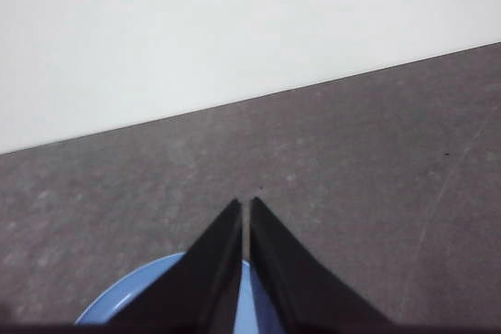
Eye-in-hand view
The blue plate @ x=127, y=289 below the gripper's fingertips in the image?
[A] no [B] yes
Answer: [B]
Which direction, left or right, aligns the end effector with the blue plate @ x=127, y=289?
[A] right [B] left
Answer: [B]
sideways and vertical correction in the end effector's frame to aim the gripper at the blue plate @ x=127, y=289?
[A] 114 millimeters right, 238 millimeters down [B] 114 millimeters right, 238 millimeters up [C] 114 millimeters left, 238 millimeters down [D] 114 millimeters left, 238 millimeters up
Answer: [C]
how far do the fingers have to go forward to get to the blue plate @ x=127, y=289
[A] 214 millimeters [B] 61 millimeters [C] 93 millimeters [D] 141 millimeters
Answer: [A]
